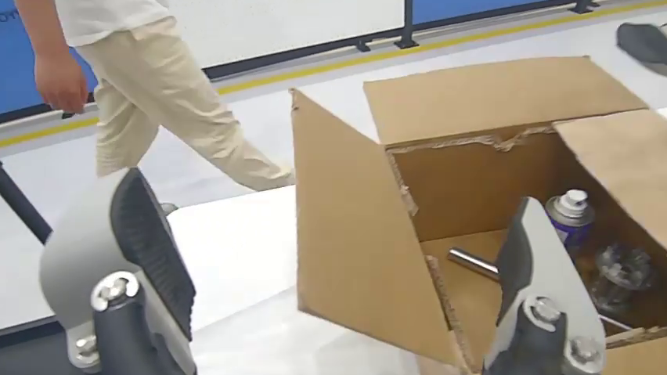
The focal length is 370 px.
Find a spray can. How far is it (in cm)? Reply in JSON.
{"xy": [571, 214], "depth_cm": 36.2}
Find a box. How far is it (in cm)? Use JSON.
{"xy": [470, 139], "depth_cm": 39.1}
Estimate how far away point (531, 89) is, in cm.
43.2
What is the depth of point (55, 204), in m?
1.56
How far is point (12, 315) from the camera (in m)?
1.14
